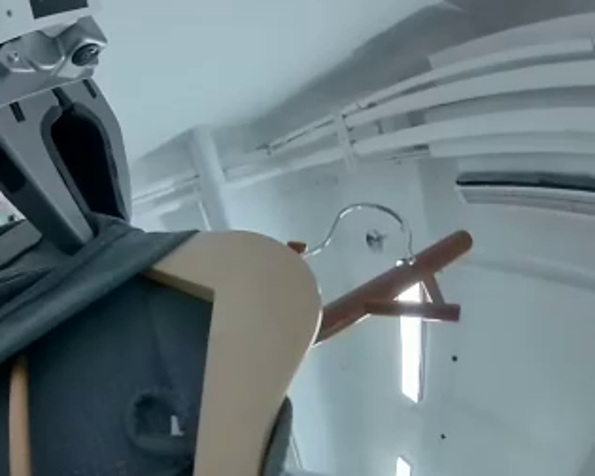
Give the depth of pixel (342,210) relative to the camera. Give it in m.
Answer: 2.483 m
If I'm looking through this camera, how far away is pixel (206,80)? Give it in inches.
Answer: 58.3 in
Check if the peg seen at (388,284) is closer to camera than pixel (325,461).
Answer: Yep
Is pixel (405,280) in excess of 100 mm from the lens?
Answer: Yep
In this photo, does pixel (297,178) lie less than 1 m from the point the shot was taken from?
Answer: Nope
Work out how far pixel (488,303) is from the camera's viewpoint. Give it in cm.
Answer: 173.9 cm
